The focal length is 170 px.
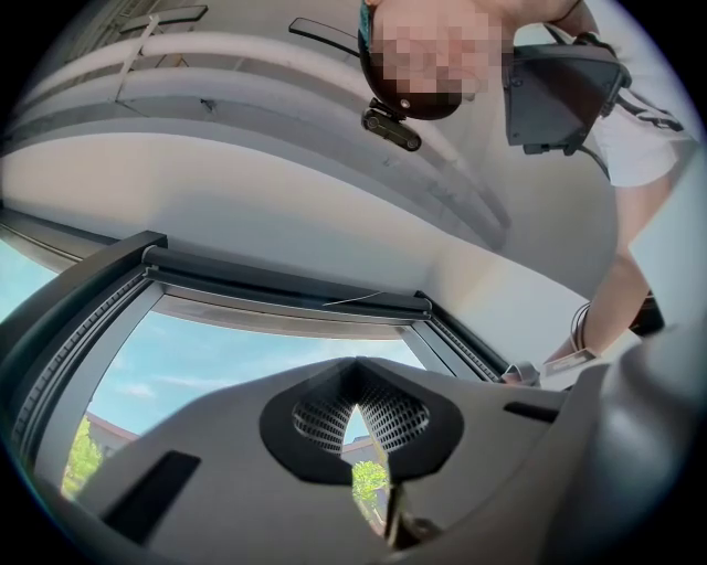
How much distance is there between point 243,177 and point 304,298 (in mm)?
312

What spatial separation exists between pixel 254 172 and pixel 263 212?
0.305 ft

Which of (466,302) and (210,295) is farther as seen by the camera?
(466,302)

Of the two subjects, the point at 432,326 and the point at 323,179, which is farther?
the point at 432,326

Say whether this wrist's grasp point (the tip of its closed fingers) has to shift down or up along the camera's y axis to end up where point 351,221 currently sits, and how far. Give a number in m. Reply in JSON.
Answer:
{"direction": "up", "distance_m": 0.215}

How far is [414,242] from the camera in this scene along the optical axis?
51.5 centimetres

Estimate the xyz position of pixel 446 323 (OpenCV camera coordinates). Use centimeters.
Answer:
(30.9, 13.6, 50.4)

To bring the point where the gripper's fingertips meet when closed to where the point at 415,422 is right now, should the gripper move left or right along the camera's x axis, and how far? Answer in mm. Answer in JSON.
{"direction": "right", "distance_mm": 20}

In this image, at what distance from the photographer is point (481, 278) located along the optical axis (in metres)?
0.454

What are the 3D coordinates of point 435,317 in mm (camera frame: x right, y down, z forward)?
(280, 117, 528)

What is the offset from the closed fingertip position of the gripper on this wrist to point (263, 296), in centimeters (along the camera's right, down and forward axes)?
(-19.8, -2.5, 21.8)

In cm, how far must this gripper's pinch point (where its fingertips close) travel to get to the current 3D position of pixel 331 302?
30.3

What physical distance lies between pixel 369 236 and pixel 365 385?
41.5 cm

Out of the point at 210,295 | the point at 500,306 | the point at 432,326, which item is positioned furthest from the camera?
the point at 432,326

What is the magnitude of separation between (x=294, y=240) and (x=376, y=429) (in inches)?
15.96

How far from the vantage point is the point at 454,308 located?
511 millimetres

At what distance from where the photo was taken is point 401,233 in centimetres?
48.4

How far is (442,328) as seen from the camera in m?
0.491

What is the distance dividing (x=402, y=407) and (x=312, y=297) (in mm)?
344

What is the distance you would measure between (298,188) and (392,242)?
29.9cm

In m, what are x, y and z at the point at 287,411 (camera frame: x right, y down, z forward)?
(-0.026, 0.051, 0.054)

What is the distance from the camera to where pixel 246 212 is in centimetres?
33.1

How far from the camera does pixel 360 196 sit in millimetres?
399

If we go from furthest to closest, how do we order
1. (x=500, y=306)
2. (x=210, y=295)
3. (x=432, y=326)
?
1. (x=432, y=326)
2. (x=500, y=306)
3. (x=210, y=295)

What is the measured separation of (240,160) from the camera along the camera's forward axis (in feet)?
0.901

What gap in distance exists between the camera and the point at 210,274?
280 millimetres

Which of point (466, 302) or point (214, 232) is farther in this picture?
point (466, 302)
